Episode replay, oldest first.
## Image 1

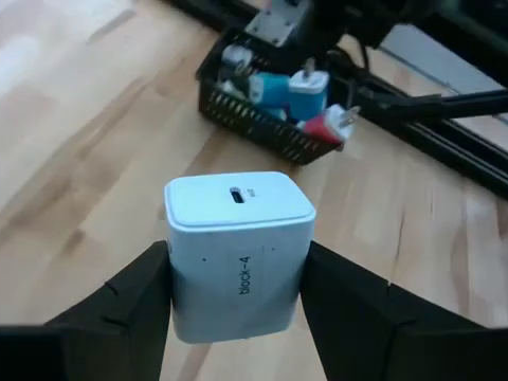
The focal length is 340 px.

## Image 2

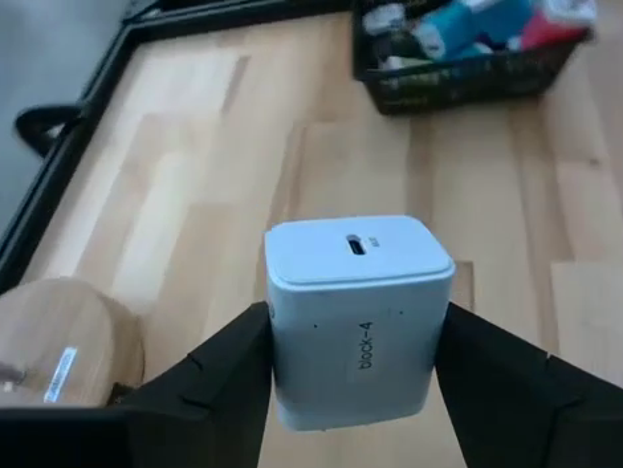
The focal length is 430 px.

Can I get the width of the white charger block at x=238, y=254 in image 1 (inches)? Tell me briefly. Maybe 1.4 inches.
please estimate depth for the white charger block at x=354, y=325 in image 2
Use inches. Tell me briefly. Its depth is about 3.4 inches.
